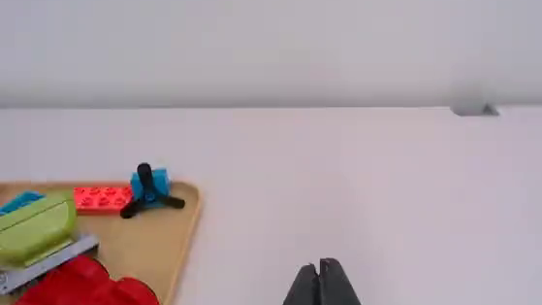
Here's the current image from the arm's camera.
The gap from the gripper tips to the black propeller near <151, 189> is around 31.3 cm.
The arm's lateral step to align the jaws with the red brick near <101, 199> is 21.3 cm left.
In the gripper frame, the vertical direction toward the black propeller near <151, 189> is down.
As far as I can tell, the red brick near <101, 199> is 36.7 cm from the camera.
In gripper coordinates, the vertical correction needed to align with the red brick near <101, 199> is 13.7 cm down.
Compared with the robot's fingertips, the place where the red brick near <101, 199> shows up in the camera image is higher.
